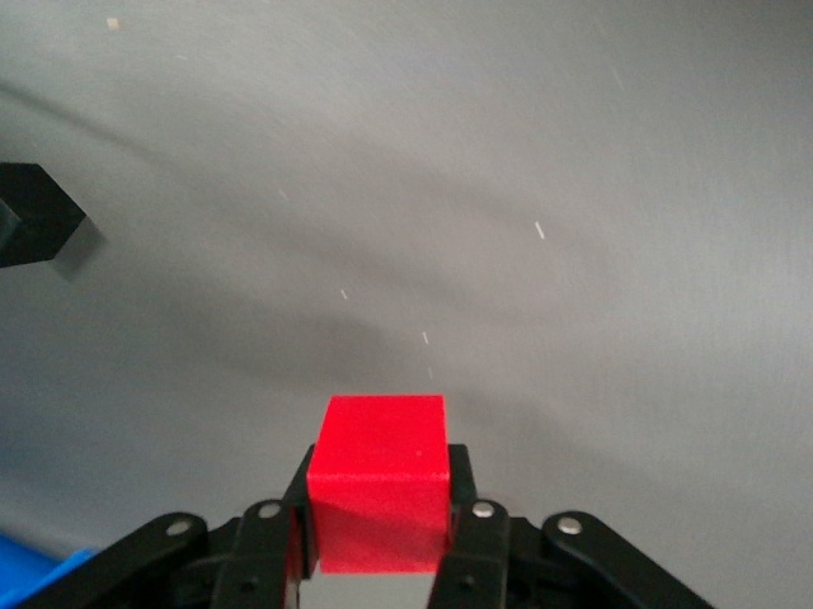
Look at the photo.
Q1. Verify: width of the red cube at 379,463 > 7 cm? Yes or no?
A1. No

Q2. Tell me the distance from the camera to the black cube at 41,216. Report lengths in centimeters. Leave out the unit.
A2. 23.2

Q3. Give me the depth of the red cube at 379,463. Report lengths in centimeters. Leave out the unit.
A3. 12.1

